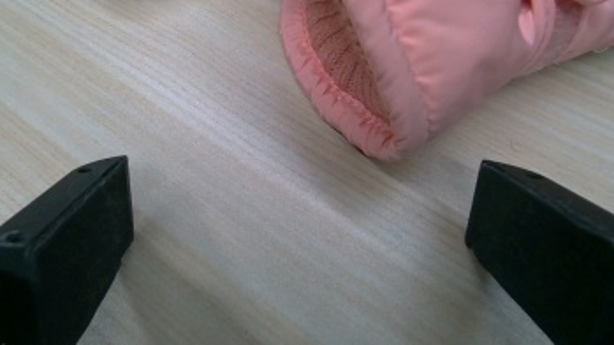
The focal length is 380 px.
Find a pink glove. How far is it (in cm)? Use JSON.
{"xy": [426, 16], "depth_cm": 8.1}
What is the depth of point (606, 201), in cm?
10.3
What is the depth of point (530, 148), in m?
0.11
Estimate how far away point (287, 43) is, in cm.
12.6
